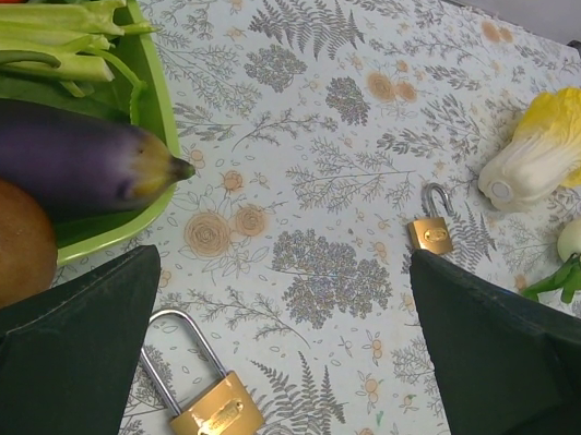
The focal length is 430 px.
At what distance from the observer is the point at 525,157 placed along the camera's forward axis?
489 mm

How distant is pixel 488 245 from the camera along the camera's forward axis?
0.51m

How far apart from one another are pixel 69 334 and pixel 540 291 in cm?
53.5

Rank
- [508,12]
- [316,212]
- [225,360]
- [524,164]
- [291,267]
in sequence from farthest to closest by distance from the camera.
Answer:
[508,12] > [524,164] > [316,212] > [291,267] > [225,360]

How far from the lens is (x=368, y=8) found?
54.3 cm

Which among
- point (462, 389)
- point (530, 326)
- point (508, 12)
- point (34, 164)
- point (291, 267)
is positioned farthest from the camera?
point (508, 12)

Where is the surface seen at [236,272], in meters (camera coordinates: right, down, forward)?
(-0.045, 0.045, 0.359)

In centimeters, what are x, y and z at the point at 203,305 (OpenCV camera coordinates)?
(-6.8, 7.0, 33.9)

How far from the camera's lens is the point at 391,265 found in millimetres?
436

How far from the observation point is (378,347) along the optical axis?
401 millimetres

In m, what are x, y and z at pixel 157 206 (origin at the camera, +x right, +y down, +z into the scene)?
(-0.082, -0.007, 0.264)

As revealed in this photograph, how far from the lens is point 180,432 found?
0.964 ft

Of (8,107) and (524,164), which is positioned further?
(524,164)

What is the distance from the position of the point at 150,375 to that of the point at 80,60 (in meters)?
0.22

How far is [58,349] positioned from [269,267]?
0.29m

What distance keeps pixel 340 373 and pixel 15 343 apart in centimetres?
33.6

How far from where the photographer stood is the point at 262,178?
15.64 inches

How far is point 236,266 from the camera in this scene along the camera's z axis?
1.183 ft

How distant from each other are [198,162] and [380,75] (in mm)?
267

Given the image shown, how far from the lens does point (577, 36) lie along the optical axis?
785 millimetres

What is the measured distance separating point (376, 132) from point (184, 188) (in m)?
0.23

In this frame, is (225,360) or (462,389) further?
(225,360)

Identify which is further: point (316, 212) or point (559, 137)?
point (559, 137)
